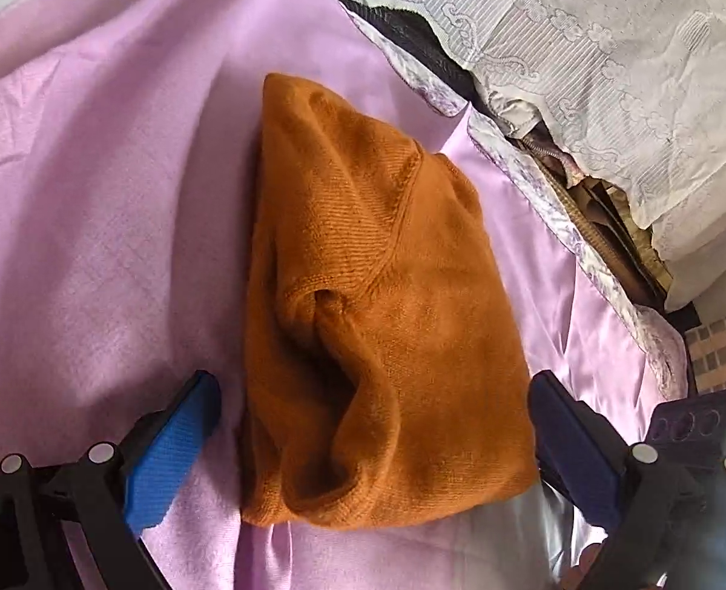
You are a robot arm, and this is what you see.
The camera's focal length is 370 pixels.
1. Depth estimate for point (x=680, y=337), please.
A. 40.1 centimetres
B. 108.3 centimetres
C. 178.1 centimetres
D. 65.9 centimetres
D
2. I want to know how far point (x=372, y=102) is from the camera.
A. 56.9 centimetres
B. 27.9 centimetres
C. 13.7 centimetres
B
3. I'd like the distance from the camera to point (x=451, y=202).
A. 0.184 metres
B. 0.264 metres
A
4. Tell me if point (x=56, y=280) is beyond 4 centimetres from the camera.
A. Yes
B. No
A
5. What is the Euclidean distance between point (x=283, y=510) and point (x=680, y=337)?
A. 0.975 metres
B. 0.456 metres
A
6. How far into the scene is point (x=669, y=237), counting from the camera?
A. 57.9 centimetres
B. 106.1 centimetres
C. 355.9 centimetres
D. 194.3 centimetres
A
